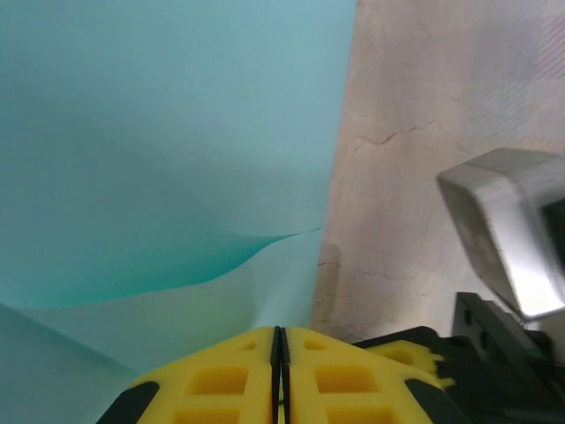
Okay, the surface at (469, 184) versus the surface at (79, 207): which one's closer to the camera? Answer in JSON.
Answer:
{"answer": "surface at (79, 207)"}
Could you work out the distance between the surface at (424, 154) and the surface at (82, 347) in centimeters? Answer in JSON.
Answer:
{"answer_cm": 16.3}
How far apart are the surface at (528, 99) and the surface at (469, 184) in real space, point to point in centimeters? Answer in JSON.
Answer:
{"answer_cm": 25.9}
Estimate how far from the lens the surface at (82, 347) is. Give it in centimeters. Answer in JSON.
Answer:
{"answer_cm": 7.7}
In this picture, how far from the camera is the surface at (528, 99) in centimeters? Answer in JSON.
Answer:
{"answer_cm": 28.4}
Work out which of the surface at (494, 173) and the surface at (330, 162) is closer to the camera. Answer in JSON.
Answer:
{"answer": "surface at (494, 173)"}
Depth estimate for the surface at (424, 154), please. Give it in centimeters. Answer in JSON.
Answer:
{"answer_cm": 17.3}
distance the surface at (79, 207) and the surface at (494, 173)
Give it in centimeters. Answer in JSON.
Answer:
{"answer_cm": 10.2}
